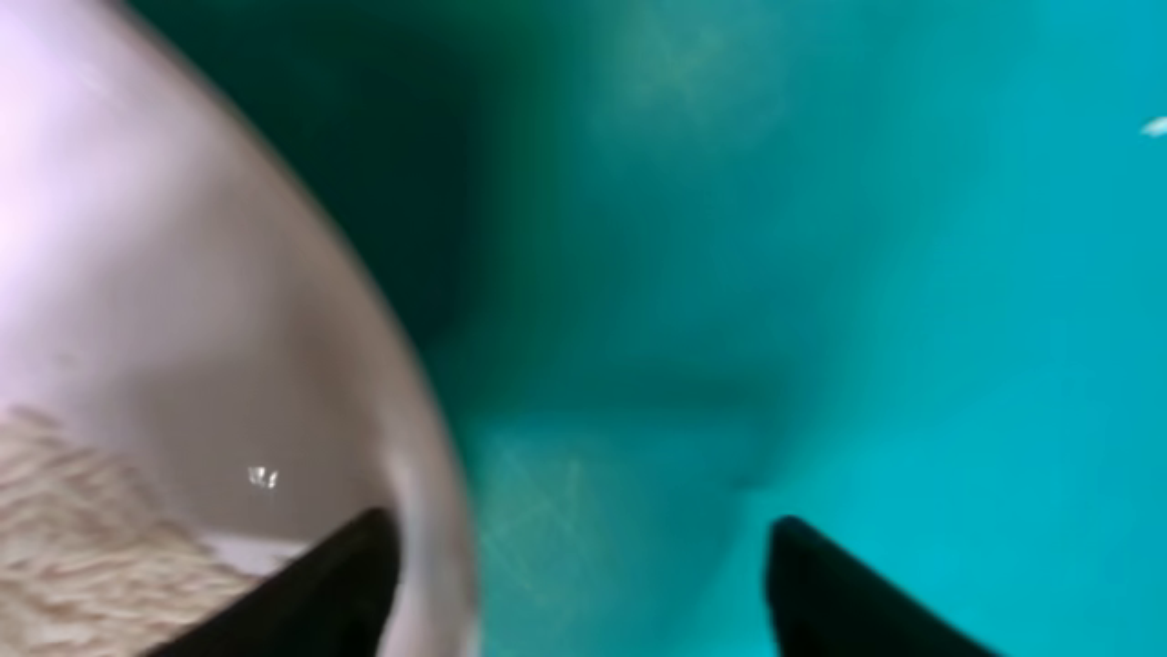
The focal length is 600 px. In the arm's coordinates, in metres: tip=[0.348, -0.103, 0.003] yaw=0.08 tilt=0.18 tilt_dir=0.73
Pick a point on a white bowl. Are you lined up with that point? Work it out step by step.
White bowl: pixel (205, 345)
Going straight down, the gripper lands at: (573, 511)
Error right in the picture ≈ -0.053 m
Error up in the picture ≈ 0.033 m
Picture right, in the arm's axes = (cos(yaw), sin(yaw)) = (cos(0.08), sin(0.08)) = (0.997, 0.080)
Picture up, in the arm's axes = (-sin(yaw), cos(yaw)) = (-0.080, 0.997)
Move = error right * picture right + error up * picture up = -0.053 * (0.997, 0.080) + 0.033 * (-0.080, 0.997) = (-0.055, 0.029) m
Target = tip + move = (0.348, -0.103) + (-0.055, 0.029) = (0.293, -0.074) m
Distance to move = sqrt((-0.055)^2 + 0.029^2) = 0.062 m
Lined up (within 0.02 m)? 0.062 >= 0.02, so no
